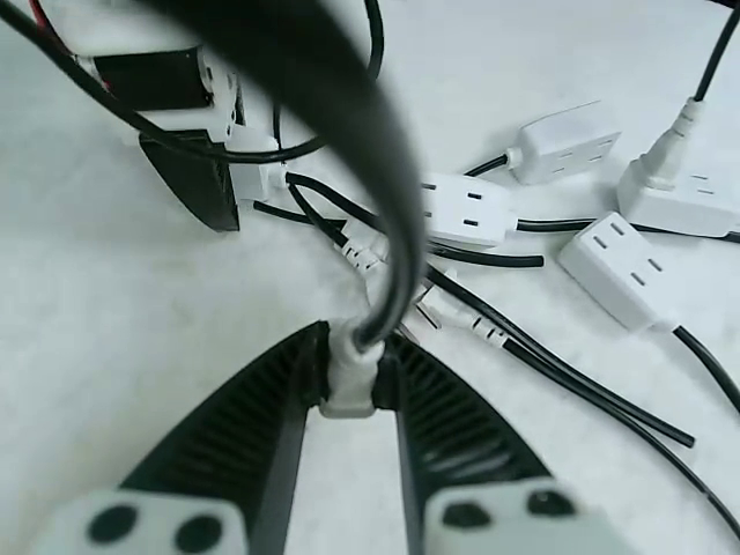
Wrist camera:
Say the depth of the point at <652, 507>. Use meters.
about 0.193 m
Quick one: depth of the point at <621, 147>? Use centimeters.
about 27.7 cm
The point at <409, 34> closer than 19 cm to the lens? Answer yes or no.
no
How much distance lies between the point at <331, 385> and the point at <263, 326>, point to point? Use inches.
about 3.9 in
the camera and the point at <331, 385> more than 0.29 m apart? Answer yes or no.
no
